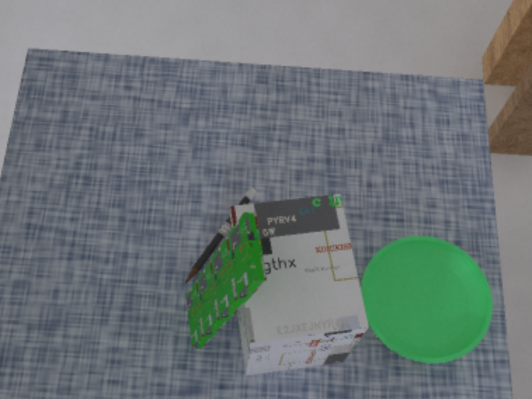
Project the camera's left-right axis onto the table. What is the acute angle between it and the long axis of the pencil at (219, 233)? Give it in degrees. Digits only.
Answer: 58
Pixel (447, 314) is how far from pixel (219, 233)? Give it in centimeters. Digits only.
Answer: 25
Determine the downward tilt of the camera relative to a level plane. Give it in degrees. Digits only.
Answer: 63
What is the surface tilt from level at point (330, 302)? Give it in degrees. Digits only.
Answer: 0
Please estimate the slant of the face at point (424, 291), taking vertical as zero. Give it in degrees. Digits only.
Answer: 90
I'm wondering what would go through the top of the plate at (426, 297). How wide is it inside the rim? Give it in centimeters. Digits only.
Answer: 13
